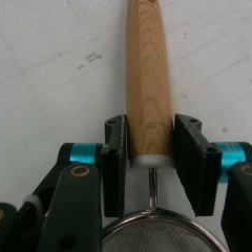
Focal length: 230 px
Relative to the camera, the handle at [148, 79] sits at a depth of 9.7 cm.
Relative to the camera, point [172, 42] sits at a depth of 13.7 cm.
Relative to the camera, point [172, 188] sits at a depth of 10.7 cm.
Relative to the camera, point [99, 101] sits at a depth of 12.3 cm.
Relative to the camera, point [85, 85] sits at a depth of 12.7 cm.
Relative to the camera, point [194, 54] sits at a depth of 13.4 cm.
